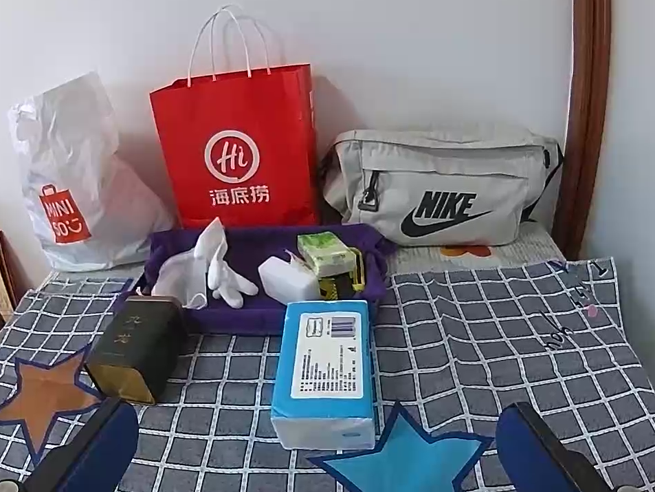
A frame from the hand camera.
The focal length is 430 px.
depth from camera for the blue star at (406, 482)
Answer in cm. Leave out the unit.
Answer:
33.9
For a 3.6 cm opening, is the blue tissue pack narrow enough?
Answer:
no
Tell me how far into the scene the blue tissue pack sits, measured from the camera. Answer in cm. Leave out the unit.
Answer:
35.8
